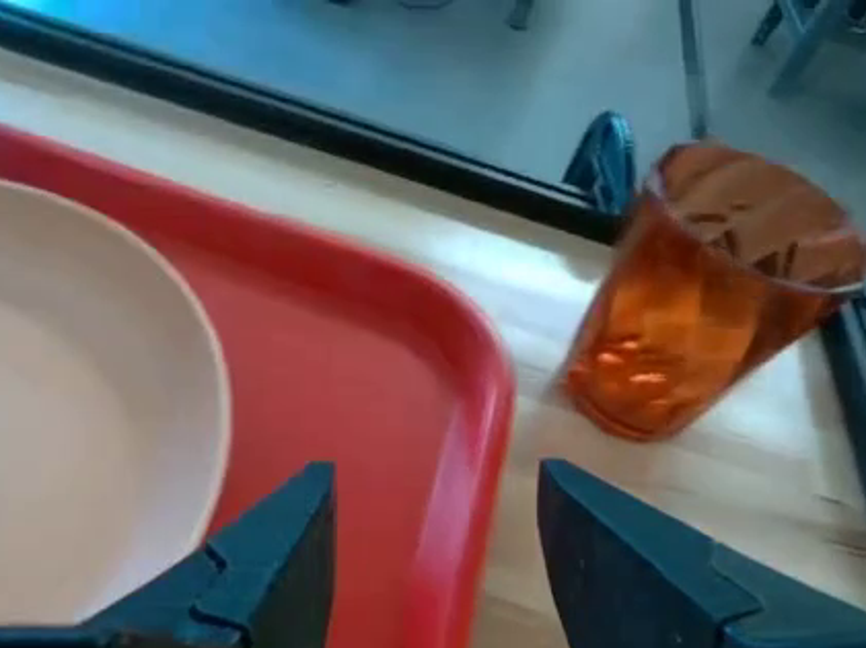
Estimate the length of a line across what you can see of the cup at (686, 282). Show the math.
Physical size: about 8.1 cm
Opposite edges: (629, 217), (760, 365)
Size in pixels = sqrt((760 - 629)^2 + (365 - 217)^2) = 198 px
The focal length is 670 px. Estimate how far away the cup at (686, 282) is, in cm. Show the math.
Depth = focal length * physical size / size in pixels = 670 * 8.1 / 198 = 27.4 cm
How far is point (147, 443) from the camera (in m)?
0.25
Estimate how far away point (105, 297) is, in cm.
26.9
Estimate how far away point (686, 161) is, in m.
0.28
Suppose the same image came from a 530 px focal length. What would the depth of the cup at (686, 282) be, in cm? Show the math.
Depth = focal length * physical size / size in pixels = 530 * 8.1 / 198 = 21.7 cm
